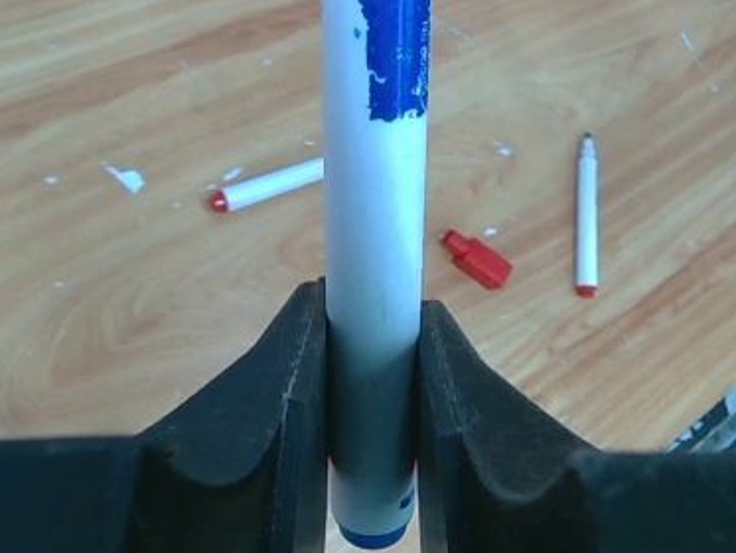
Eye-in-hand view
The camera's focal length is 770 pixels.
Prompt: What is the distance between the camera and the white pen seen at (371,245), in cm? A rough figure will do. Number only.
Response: 11

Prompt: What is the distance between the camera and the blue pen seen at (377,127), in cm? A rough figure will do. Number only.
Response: 10

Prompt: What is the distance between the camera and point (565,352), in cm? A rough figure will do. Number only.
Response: 37

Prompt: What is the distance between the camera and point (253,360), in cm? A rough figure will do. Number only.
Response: 11

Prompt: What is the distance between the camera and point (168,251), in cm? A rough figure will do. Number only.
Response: 30

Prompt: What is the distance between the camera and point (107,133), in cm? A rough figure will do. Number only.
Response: 30

